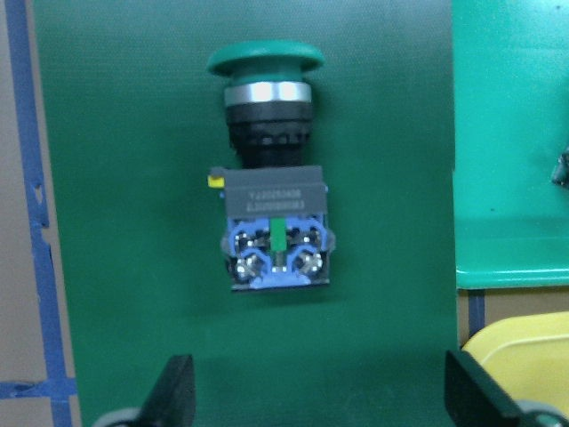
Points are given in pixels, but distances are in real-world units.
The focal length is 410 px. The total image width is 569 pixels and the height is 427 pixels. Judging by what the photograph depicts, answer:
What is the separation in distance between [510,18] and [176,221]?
20.9cm

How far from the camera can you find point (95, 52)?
0.479ft

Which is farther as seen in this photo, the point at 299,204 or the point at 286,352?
the point at 286,352

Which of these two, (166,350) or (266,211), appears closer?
(266,211)

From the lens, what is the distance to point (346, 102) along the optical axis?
0.15 m

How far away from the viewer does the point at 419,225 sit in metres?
0.16

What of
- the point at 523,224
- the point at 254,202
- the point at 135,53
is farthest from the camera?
the point at 523,224

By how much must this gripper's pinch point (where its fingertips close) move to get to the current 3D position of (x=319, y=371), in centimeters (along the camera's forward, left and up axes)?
(0.2, -0.1, -0.4)

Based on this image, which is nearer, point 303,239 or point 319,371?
point 303,239

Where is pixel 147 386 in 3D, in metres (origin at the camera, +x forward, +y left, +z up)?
(0.157, 0.053, -0.066)

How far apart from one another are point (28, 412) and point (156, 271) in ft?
0.48

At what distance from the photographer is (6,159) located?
0.21 meters

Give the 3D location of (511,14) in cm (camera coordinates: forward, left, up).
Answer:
(22.4, -12.3, 10.8)

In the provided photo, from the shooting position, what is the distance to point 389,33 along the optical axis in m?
0.15

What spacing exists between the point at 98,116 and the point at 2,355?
0.520 feet

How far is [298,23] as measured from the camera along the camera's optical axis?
150 mm

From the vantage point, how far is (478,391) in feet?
0.39

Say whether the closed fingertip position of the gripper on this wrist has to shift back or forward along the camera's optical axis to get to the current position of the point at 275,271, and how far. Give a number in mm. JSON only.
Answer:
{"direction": "back", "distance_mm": 29}

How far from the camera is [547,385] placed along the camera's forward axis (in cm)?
24.5

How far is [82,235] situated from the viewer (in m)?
0.15

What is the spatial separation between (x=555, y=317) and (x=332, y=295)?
0.432 ft

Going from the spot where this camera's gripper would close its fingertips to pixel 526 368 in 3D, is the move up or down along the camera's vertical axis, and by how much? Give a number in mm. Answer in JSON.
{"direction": "down", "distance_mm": 34}

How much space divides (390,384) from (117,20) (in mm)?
171

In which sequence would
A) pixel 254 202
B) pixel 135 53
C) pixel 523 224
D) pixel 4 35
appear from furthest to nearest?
pixel 523 224
pixel 4 35
pixel 135 53
pixel 254 202

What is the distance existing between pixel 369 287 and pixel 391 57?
0.09 metres

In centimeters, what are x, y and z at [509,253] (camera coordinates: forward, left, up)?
(22.4, -12.1, -2.2)

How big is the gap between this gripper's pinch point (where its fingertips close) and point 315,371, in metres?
0.005
